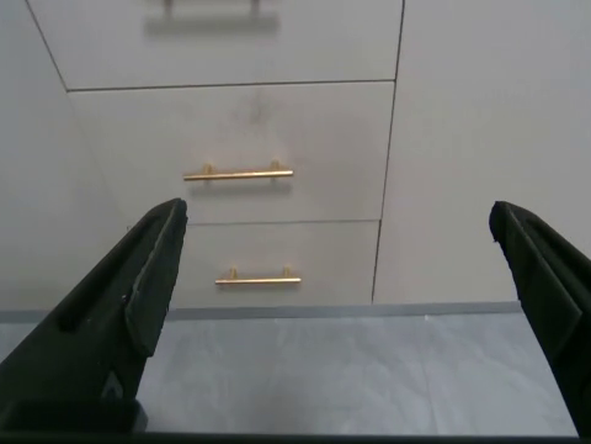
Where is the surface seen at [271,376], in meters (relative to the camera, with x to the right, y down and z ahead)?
(-0.042, 0.279, 0.735)

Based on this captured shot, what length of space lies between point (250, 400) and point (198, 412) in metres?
0.09

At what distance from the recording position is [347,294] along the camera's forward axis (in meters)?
0.78

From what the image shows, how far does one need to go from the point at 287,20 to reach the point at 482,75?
235 mm

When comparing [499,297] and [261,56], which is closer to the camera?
[261,56]

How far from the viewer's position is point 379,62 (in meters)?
0.46

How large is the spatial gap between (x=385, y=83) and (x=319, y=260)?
336mm

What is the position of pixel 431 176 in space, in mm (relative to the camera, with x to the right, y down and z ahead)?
(195, -64, 572)

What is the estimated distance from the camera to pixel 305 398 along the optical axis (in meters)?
0.70

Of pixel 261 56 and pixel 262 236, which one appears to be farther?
pixel 262 236

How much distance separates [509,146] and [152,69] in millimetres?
464

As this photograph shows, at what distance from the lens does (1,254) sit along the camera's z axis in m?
0.73

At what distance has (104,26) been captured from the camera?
17.58 inches

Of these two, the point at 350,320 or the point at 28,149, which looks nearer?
the point at 28,149

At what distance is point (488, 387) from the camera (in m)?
0.69

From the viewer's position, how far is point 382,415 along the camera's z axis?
0.67 m

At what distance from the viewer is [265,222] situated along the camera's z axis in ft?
2.13

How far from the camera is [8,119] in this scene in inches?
20.94

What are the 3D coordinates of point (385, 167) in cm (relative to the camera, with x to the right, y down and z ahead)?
(12.7, -7.7, 56.2)

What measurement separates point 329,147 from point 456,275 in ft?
1.21

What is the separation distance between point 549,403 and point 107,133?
0.81 metres
